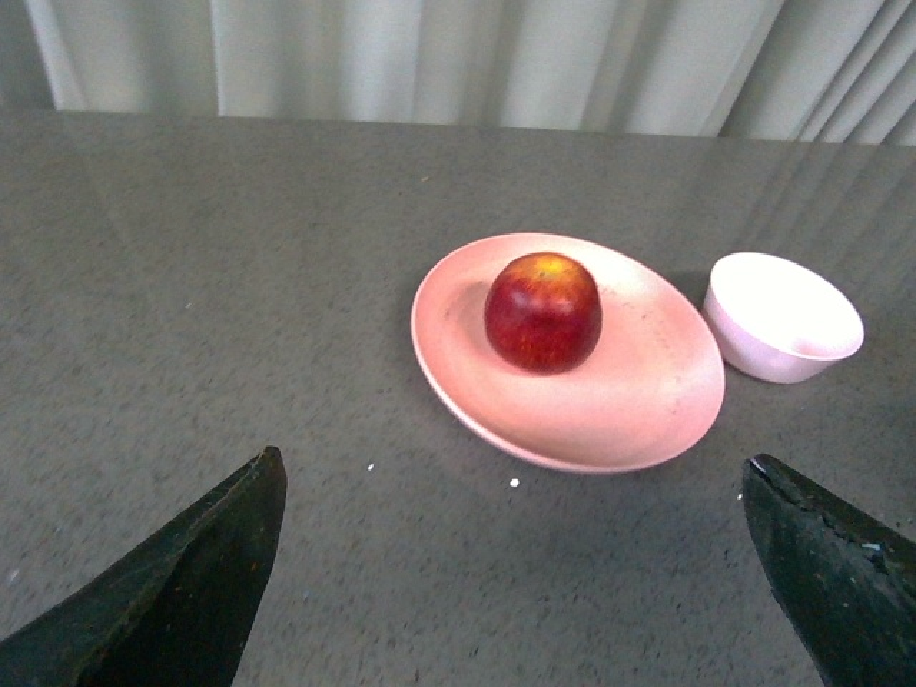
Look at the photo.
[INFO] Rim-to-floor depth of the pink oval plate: 2.4 centimeters
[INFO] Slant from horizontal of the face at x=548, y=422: 1 degree
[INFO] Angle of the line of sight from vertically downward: 45 degrees
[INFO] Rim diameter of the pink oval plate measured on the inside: 21.1 centimeters
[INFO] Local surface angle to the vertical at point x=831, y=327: 21 degrees
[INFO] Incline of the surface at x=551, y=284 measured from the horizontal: 14 degrees
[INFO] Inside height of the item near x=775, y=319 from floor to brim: 4.2 centimeters
